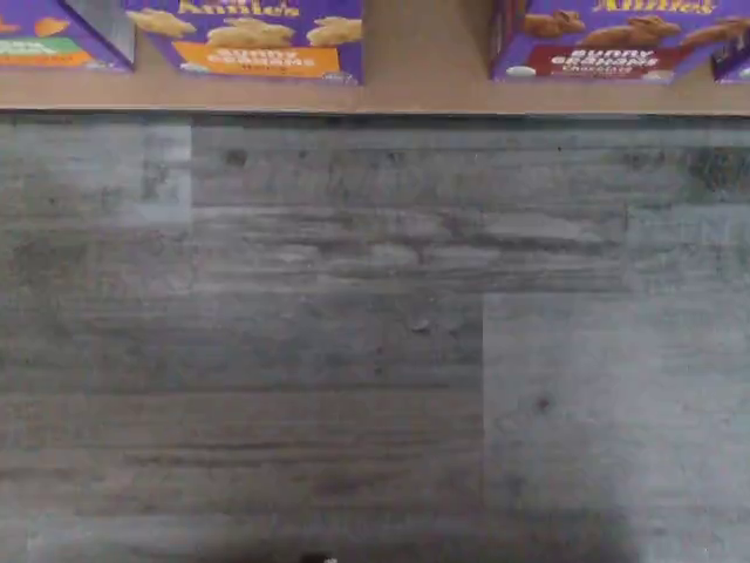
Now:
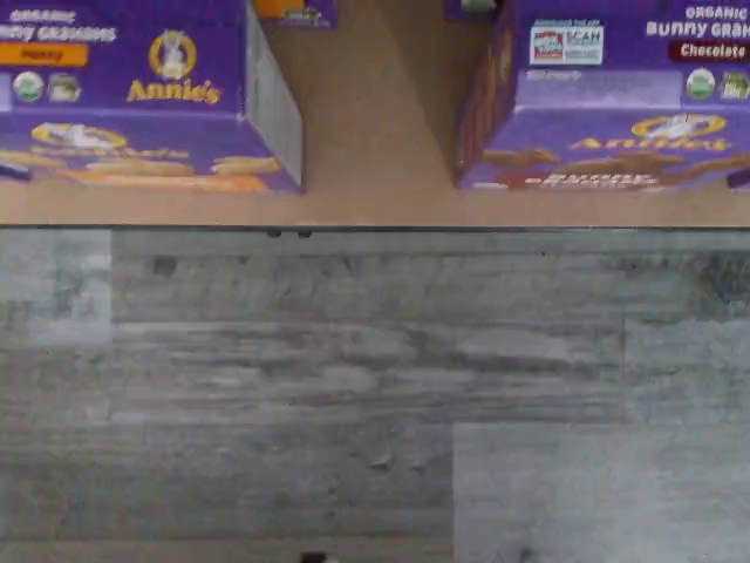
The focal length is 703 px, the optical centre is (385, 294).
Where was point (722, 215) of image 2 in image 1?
[709, 103]
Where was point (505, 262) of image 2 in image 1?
[526, 156]
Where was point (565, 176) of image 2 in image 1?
[585, 53]
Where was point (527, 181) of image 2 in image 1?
[554, 60]
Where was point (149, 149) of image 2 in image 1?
[271, 5]
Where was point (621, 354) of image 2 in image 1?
[624, 235]
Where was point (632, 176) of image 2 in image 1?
[638, 53]
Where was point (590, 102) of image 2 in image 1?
out of view
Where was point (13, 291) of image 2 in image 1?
[107, 179]
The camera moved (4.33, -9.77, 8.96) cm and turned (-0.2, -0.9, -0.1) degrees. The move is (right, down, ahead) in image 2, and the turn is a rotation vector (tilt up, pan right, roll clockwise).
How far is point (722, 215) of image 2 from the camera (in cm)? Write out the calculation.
In image 1: (709, 103)
Lens distortion: small
Corrected for the turn = (709, 103) rotated by (0.2, 0.9, 0.1) degrees = (723, 100)
Disparity in y = 100 - 215 = -115 px
Pixels from centre = 100 - 294 = -194 px
Depth = (focal length · move down - pixels from centre · move ahead) / disparity = (703 · (-9.77) - (-194) · 8.96) / (-115) = (-6868.31 - (-1738.24)) / (-115) = -5130.07 / (-115) = 44.6 cm
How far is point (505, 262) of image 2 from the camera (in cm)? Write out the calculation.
In image 1: (526, 156)
Lens distortion: small
Corrected for the turn = (526, 156) rotated by (0.2, 0.9, 0.1) degrees = (538, 153)
Disparity in y = 153 - 262 = -109 px
Pixels from centre = 153 - 294 = -141 px
Depth = (focal length · move down - pixels from centre · move ahead) / disparity = (703 · (-9.77) - (-141) · 8.96) / (-109) = (-6868.31 - (-1263.36)) / (-109) = -5604.95 / (-109) = 51.4 cm
